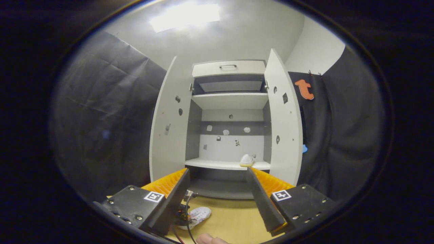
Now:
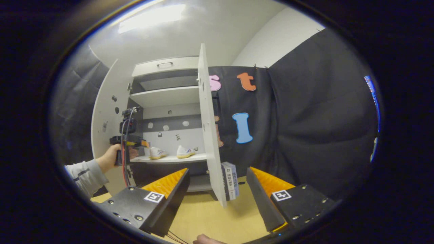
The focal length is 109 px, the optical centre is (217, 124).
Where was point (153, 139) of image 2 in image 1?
[211, 142]
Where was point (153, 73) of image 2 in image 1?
[215, 75]
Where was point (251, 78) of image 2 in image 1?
[308, 85]
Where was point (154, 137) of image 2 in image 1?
[212, 140]
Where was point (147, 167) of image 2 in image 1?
[200, 171]
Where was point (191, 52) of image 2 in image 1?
[242, 54]
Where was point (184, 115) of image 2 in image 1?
[246, 121]
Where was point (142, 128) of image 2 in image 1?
[200, 130]
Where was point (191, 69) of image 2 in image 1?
[257, 74]
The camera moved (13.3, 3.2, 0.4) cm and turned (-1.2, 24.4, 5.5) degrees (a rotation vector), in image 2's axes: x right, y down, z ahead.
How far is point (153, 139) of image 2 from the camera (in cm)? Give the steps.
Match in image 1: (211, 142)
Lens distortion: too large to triangulate
Estimated depth ≈ 77.6 cm
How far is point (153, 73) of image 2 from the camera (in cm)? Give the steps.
Match in image 1: (215, 75)
Lens distortion: too large to triangulate
Estimated depth ≈ 59.4 cm
